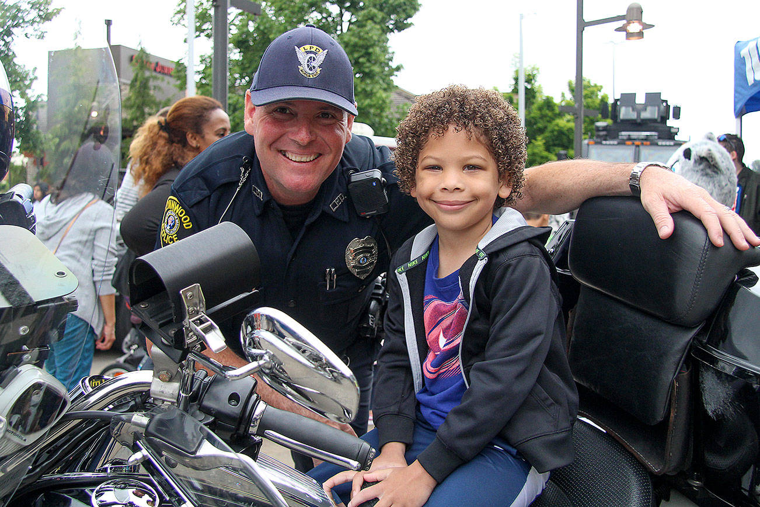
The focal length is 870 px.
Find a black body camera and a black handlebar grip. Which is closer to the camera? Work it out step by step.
Black body camera: pixel (367, 191), depth ~ 159.7 cm
Black handlebar grip: pixel (315, 436), depth ~ 100.7 cm
Comparison: 100.7 < 159.7
Answer: black handlebar grip
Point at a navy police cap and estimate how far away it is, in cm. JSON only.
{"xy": [304, 70], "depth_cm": 146.2}
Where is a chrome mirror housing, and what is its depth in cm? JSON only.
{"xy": [299, 365], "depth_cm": 97.0}
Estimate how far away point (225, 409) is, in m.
1.006
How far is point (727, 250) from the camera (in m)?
1.254
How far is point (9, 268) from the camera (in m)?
1.004
